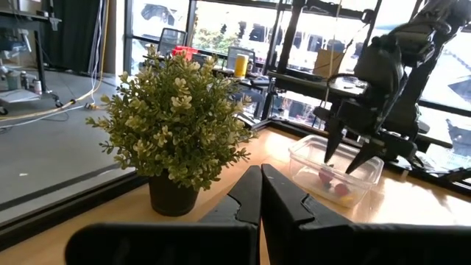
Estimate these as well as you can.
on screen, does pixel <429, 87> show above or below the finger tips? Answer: Pixel <429, 87> appears above the finger tips in the photo.
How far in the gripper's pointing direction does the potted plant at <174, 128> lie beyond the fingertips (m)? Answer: 0.137 m ahead.
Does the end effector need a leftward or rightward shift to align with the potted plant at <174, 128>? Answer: Left, no doubt.
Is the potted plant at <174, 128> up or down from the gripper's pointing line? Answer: Move down.
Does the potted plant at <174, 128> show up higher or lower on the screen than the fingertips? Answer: In the picture, the potted plant at <174, 128> appears higher than the fingertips.
